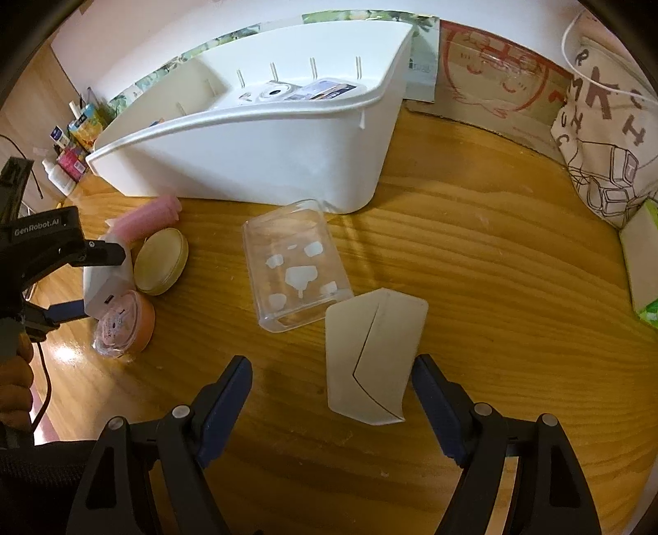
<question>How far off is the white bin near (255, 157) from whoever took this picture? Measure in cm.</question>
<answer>11.7 cm</answer>
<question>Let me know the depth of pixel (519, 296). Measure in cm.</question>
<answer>12.5 cm</answer>
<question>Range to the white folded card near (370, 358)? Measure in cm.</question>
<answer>10.2 cm</answer>
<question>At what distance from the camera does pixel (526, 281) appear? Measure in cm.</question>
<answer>12.8 cm</answer>
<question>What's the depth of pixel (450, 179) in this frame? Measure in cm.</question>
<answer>16.1 cm</answer>
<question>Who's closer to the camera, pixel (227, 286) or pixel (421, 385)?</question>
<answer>pixel (421, 385)</answer>
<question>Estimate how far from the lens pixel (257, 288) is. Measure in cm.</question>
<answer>12.4 cm</answer>
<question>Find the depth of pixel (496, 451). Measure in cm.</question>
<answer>5.0 cm</answer>
